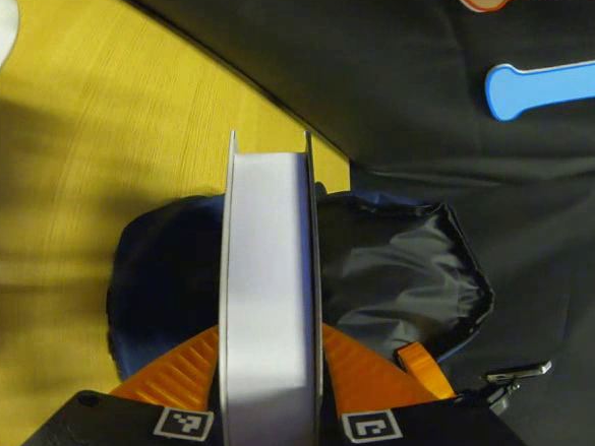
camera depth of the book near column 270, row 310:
111 millimeters.
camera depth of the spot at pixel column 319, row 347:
105 millimeters.
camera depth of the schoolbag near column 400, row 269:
268 millimeters.
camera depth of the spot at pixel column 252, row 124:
492 millimeters.
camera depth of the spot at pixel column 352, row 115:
512 millimeters.
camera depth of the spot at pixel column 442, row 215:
274 millimeters.
